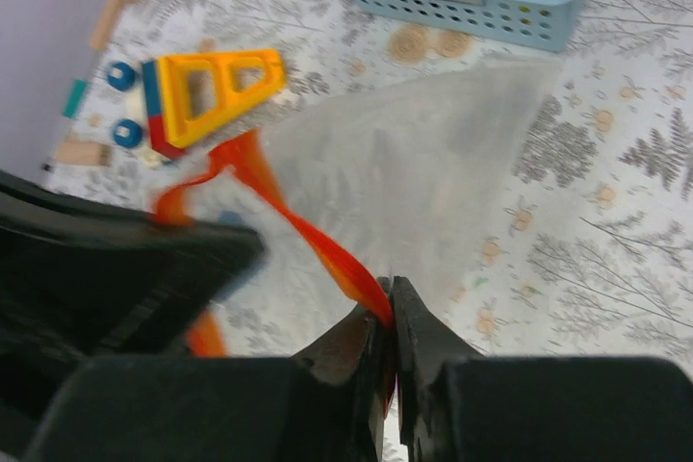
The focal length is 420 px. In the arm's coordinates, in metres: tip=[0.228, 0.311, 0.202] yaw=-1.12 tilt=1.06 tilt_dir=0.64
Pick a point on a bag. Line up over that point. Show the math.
Bag: pixel (405, 164)
Going straight down, the gripper lands at: (475, 293)
Offset right in the picture ≈ -0.056 m
Offset up in the picture ≈ 0.112 m
Picture right, in the arm's axes = (cos(yaw), sin(yaw)) = (cos(-1.12), sin(-1.12)) = (0.436, -0.900)
Picture up, in the arm's axes = (-sin(yaw), cos(yaw)) = (0.900, 0.436)
Move = offset right × picture right + offset up × picture up = -0.056 × (0.436, -0.900) + 0.112 × (0.900, 0.436) = (0.076, 0.099) m
New position = tip + move = (0.228, 0.311) + (0.076, 0.099) = (0.304, 0.410) m
Distance to move = √(0.076² + 0.099²) = 0.125 m
Lined up to begin with (within 0.02 m)? 0.125 ≥ 0.02, so no
